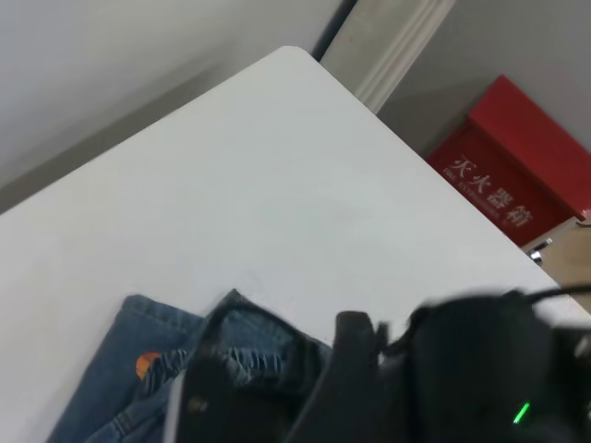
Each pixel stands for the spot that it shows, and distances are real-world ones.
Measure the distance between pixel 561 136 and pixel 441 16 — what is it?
43.1cm

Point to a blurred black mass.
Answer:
(462, 370)

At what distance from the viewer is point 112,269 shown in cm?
53.1

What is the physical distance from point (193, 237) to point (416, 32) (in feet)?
3.189

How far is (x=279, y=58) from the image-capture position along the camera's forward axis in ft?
2.537

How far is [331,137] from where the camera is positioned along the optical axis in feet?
2.424

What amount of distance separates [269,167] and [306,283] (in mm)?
152

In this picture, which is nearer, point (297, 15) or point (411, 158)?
point (411, 158)

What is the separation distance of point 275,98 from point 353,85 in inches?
28.21

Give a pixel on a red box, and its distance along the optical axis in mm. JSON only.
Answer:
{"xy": [517, 176], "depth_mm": 1379}

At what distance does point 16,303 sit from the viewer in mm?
482

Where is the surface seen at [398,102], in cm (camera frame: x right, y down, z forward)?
(29.1, -37.8, 171.1)

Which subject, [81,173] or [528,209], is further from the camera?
[528,209]

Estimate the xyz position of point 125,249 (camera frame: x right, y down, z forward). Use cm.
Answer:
(-17.0, 2.1, 54.6)

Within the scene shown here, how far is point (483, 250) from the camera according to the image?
749mm

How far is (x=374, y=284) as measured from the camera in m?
0.649

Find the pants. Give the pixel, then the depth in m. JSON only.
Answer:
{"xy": [112, 370], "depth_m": 0.485}

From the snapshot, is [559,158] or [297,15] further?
[559,158]

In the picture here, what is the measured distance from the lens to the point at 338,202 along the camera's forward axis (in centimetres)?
68.8

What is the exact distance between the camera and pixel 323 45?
1.289 metres
